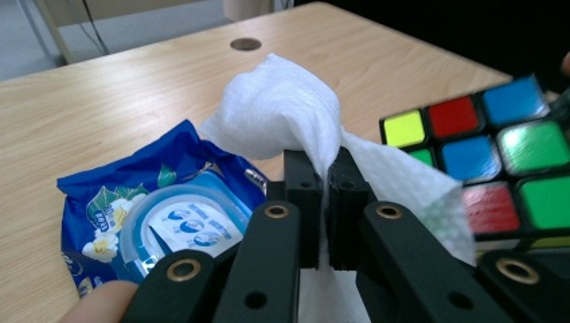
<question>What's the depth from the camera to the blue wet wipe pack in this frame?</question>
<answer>~20.6 cm</answer>
